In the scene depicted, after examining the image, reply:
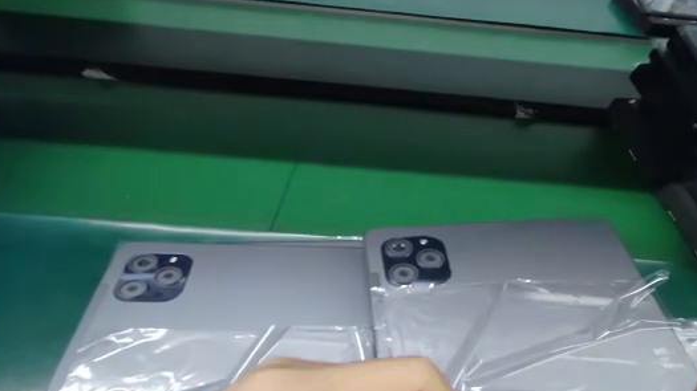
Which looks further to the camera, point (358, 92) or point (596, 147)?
point (358, 92)

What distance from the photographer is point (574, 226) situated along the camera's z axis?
257 millimetres

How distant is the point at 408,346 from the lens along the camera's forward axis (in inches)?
8.01

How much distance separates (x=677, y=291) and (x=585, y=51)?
1.873 ft

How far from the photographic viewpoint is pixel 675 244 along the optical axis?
1.259 feet

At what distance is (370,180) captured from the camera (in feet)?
1.592

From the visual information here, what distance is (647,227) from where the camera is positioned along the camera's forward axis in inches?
15.96

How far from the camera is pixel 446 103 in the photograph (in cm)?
61.5

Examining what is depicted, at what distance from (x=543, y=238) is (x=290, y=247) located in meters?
0.170

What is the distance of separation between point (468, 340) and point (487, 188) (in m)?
0.306

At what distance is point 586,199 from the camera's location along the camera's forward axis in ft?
1.470

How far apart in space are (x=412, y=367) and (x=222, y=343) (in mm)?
180

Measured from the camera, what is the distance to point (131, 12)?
84.1 centimetres

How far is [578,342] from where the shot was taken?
0.194 metres

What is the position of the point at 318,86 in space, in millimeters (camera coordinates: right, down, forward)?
(-33, -187, 640)

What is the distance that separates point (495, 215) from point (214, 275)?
28.7 centimetres

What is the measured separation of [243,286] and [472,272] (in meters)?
0.145

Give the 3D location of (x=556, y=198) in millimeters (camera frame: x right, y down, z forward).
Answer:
(234, 1, 453)

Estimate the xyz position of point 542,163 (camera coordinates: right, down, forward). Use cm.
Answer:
(23.9, -5.4, 50.6)
